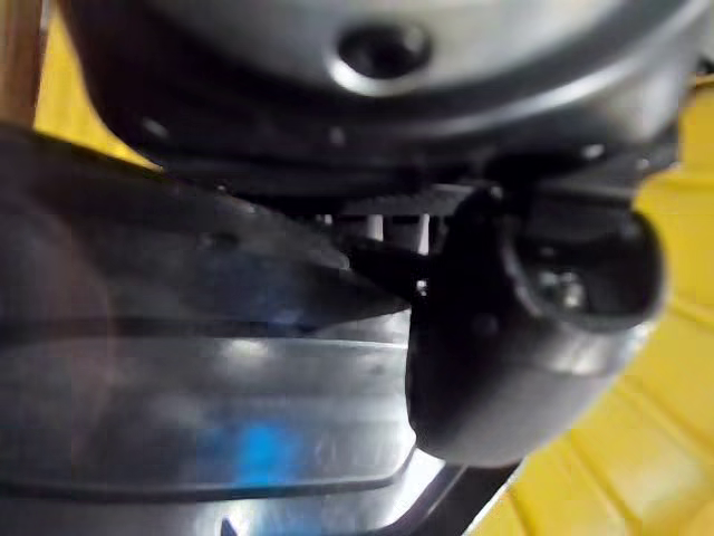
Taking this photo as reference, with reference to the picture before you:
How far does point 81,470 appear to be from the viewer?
0.09m

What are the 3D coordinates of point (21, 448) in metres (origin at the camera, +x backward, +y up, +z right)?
(-0.082, -0.041, -0.090)

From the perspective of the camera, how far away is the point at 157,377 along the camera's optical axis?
93 mm

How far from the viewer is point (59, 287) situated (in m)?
0.08

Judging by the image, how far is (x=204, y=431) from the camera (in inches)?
4.00

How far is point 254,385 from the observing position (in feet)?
0.34

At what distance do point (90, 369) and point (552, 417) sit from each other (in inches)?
4.32

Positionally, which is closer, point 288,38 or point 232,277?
point 288,38

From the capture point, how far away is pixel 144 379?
92mm

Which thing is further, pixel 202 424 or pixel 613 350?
pixel 202 424

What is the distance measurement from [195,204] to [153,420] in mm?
64

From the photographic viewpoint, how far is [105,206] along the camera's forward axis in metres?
0.07

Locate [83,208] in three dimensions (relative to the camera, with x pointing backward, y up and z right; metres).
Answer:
(-0.073, 0.017, -0.064)

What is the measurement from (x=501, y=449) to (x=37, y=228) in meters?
0.11

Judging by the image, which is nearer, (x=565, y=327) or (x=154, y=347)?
(x=565, y=327)

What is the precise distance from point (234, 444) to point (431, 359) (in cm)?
7.9

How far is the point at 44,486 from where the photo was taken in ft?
0.29

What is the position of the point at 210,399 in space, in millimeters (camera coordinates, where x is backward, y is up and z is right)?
(-99, -33, -48)

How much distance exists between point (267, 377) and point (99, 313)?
1.84 inches

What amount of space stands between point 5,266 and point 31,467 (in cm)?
5.5

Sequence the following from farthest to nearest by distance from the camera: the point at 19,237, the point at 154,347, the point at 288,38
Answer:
the point at 154,347 > the point at 19,237 > the point at 288,38

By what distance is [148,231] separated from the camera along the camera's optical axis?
7.8 cm

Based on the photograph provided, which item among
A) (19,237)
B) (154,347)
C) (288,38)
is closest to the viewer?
(288,38)
